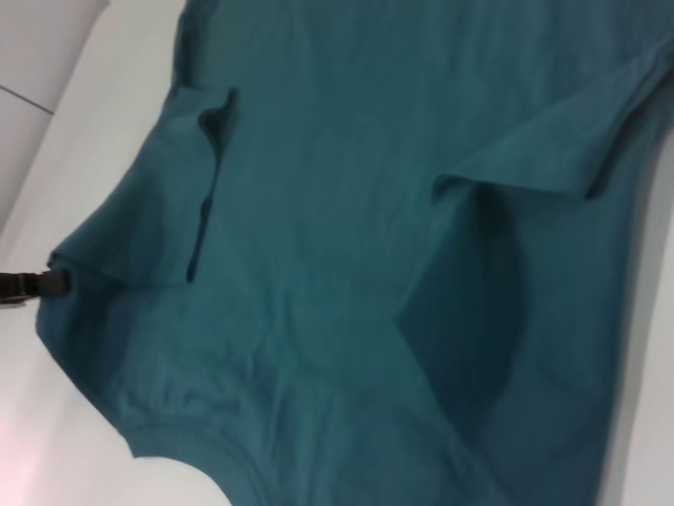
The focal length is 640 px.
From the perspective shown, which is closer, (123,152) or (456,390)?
(456,390)

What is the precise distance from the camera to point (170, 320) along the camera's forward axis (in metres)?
0.489

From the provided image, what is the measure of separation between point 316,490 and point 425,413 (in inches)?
3.12

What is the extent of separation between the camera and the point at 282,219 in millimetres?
440

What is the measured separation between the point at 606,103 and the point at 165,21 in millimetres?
544

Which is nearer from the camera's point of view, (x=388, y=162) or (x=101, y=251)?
(x=388, y=162)

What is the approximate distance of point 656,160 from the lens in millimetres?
277

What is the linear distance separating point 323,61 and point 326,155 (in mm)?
85

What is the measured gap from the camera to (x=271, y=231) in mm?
444

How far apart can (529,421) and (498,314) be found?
48mm

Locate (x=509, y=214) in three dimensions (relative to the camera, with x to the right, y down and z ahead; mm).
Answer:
(80, -20, 311)

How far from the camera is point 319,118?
1.478 ft

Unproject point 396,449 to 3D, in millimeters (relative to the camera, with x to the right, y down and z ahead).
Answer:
(26, 96, 316)

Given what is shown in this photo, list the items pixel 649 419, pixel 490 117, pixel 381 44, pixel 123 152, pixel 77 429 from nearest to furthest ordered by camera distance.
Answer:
pixel 649 419, pixel 490 117, pixel 381 44, pixel 77 429, pixel 123 152

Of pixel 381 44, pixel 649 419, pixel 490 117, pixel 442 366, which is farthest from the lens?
pixel 381 44

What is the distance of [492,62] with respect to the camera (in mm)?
359

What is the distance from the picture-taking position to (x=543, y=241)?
29.4cm

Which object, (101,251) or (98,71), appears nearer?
(101,251)

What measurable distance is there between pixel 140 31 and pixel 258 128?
0.331 m

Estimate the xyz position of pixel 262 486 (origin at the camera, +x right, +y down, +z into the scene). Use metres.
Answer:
(-0.047, 0.134, 0.372)

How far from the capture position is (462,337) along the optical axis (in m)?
0.290

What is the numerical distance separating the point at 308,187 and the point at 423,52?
114mm

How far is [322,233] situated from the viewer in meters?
0.407
